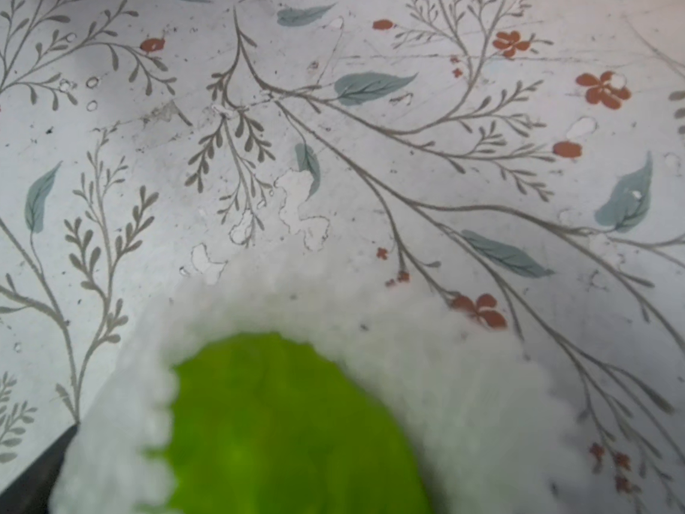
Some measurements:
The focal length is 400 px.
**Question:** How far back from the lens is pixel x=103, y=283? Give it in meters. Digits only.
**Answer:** 0.13

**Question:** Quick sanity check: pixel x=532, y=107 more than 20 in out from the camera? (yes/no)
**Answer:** No

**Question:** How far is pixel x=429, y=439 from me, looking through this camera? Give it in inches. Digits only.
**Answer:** 3

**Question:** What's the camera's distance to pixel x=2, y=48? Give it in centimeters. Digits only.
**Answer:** 15

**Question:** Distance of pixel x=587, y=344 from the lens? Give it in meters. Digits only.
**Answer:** 0.14

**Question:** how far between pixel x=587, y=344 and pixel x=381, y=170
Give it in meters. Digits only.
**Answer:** 0.08

